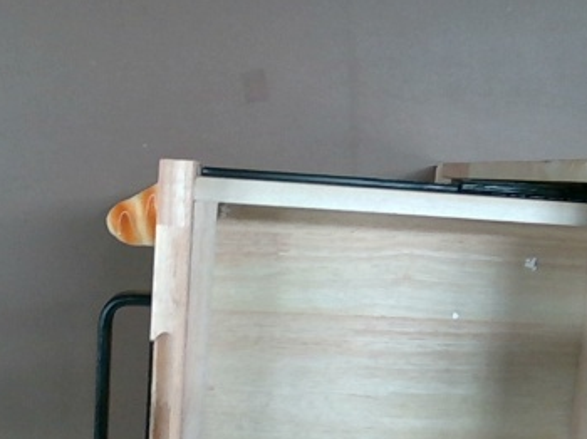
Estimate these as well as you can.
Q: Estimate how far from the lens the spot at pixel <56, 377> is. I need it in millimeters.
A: 626
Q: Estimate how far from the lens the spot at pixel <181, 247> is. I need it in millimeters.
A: 326
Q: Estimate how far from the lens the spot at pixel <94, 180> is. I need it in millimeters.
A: 617
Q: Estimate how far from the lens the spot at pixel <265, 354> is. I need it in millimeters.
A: 437
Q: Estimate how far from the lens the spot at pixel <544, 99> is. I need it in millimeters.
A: 669
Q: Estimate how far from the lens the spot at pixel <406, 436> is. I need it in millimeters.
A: 458
